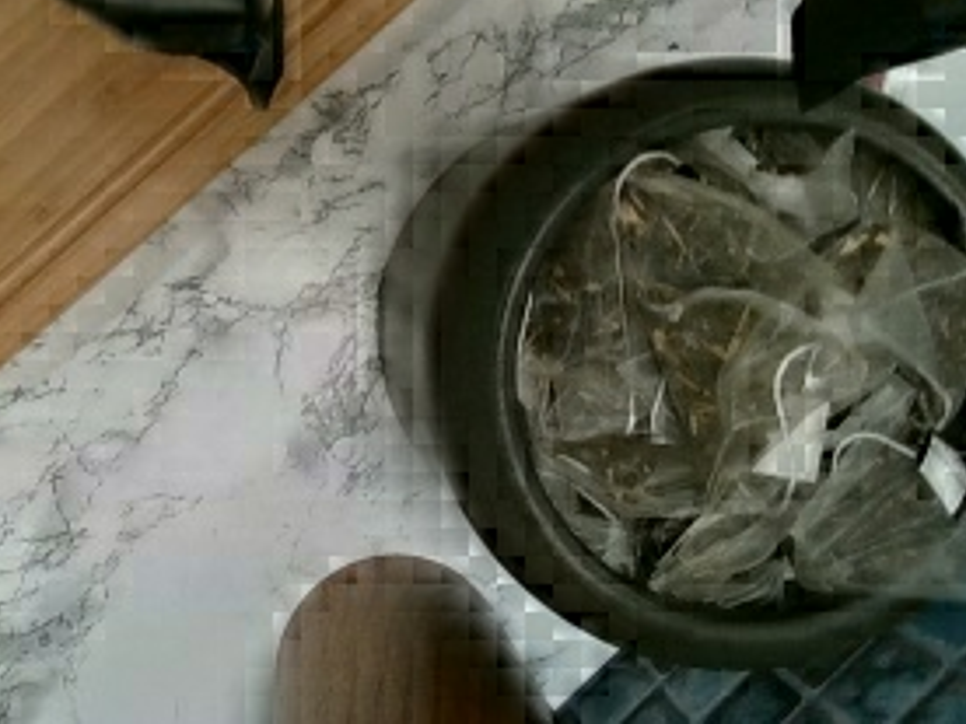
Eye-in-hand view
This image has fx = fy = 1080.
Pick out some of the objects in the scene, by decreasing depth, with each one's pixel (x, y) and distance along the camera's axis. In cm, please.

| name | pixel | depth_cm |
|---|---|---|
| mesh tea bag | [614, 540] | 27.5 |
| mesh tea bag | [586, 368] | 27.1 |
| mesh tea bag | [628, 477] | 26.9 |
| mesh tea bag | [729, 557] | 26.8 |
| mesh tea bag | [890, 194] | 26.7 |
| mesh tea bag | [684, 236] | 26.4 |
| mesh tea bag | [803, 183] | 26.4 |
| mesh tea bag | [890, 410] | 26.3 |
| mesh tea bag | [691, 351] | 26.2 |
| mesh tea bag | [852, 253] | 25.9 |
| mesh tea bag | [782, 389] | 25.4 |

